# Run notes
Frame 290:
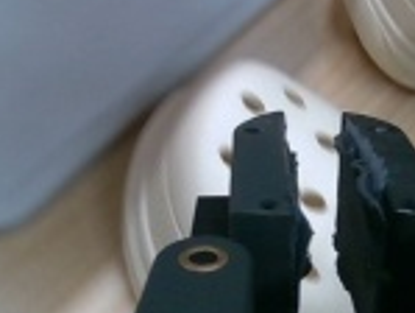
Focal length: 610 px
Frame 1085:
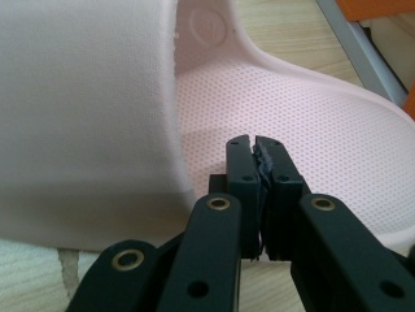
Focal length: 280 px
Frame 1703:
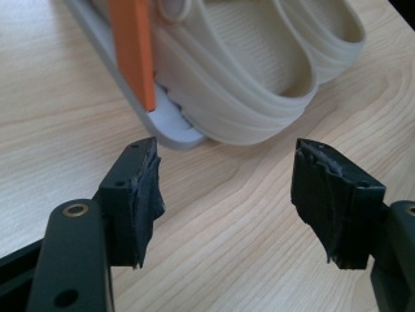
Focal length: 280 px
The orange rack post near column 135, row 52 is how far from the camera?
6.4 in.
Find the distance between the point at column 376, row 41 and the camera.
16.5 in.
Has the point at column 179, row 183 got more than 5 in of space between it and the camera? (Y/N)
Y.
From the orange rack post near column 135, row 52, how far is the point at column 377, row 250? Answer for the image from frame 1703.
5.9 in.
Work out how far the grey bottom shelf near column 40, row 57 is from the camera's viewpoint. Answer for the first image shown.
10.9 in.
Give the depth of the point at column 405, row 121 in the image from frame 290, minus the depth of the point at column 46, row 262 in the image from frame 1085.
8.3 in.
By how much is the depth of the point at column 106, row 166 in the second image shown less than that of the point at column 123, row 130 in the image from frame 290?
7.5 in.
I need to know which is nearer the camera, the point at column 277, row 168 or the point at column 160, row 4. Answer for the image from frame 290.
The point at column 277, row 168.
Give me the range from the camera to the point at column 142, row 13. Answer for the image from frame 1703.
5.8 in.
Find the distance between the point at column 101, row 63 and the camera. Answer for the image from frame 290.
11.2 in.
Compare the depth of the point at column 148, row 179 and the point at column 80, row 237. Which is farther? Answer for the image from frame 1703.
The point at column 148, row 179.
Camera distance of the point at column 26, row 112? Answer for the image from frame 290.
10.3 in.
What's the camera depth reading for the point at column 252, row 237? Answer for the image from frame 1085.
3.2 in.
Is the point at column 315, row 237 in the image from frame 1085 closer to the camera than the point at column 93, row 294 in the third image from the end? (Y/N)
Y.
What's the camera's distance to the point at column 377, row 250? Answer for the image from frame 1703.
2.9 in.
